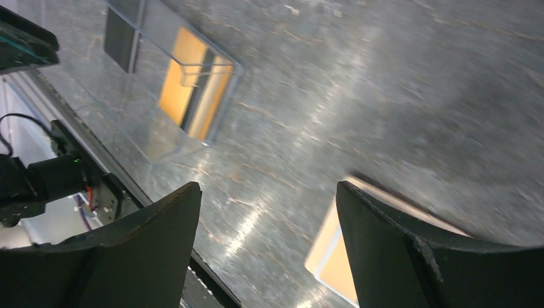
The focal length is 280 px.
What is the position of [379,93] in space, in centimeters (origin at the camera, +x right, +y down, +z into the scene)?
(7.0, -4.0, 17.7)

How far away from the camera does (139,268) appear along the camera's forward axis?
8.0 centimetres

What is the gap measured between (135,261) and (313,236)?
0.18 meters

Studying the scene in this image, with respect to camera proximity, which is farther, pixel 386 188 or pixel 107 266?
pixel 386 188

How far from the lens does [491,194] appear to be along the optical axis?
0.16 m

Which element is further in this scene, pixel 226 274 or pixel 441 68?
pixel 226 274

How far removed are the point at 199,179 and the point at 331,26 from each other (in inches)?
7.90

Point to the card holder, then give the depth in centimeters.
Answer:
[334, 257], 22.3 centimeters

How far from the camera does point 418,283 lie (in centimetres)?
6.8

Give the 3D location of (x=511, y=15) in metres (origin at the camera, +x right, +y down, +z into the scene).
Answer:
(0.117, -0.068, 0.134)

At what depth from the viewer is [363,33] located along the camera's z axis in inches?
6.79

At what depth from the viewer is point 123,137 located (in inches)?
14.40

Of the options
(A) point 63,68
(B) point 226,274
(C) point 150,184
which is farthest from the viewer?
(A) point 63,68

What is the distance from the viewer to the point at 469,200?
6.49 inches

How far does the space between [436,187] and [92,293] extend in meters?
0.18

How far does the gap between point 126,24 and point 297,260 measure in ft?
0.99

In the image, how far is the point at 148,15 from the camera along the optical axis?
10.85 inches

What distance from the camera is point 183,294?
15.27 inches
